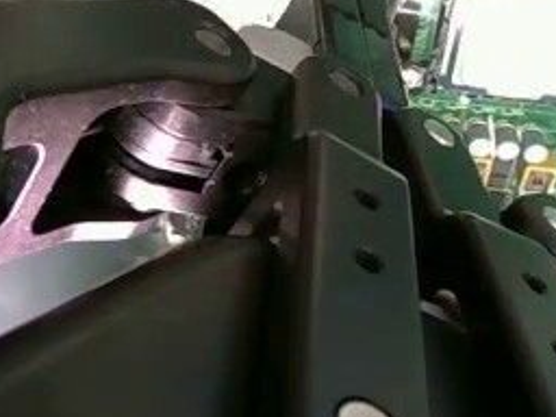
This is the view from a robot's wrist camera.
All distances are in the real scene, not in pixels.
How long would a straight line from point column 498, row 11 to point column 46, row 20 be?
0.132 m
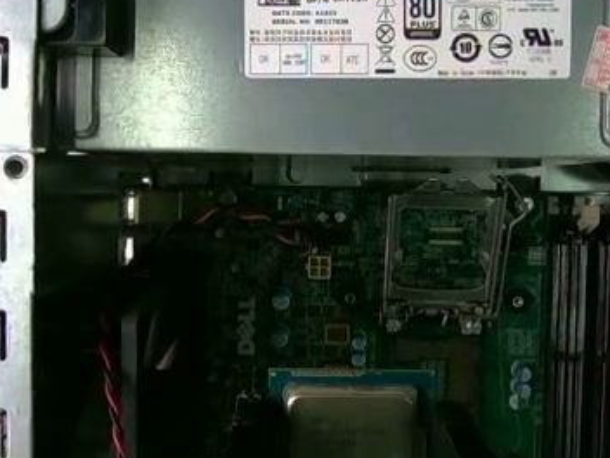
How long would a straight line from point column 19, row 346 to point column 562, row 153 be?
0.133 m
